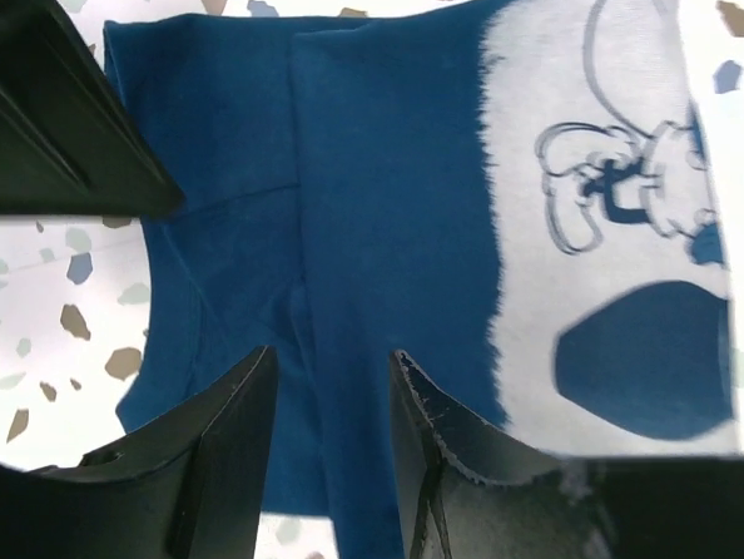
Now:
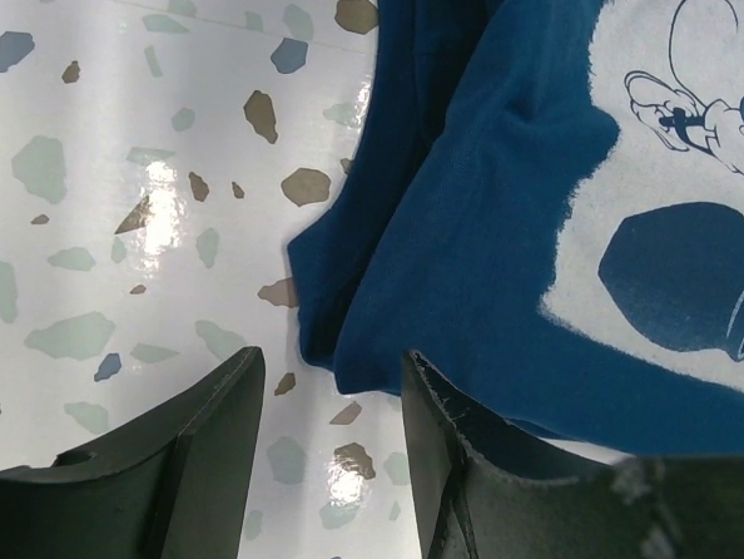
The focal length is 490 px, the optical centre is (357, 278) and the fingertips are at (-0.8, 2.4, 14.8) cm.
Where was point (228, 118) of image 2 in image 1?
[52, 333]
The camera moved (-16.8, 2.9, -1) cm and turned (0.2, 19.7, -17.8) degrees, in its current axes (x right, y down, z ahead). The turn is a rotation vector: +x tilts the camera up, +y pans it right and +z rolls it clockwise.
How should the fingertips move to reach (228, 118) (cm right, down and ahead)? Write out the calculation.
Match in image 1: (52, 333)
Lens distortion: small
Without the rotation = (52, 333) rotated by (-0.2, -19.7, 17.8) degrees = (-263, 191)
Shift in x = -263 − 228 = -491 px
Pixels from centre = -263 − 357 = -620 px
Depth = (focal length × move right − pixels from centre × move ahead) ÷ shift = (490 × (-16.8) − (-620) × (-1)) ÷ (-491) = (-8232 − 620) ÷ (-491) = -8852 ÷ (-491) = 18.0 cm
Right of the camera = (x − centre x) × depth ÷ focal length = (228 − 357) × 18.0 ÷ 490 = -4.7 cm
Down from the camera = (y − centre y) × depth ÷ focal length = (118 − 278) × 18.0 ÷ 490 = -5.9 cm
From the fingertips = (right, down, depth) − fingertips = (-4.7, -5.9, 18.0) − (-0.8, 2.4, 14.8) = (-3.9, -8.3, 3.2) cm
Between the fingers? no
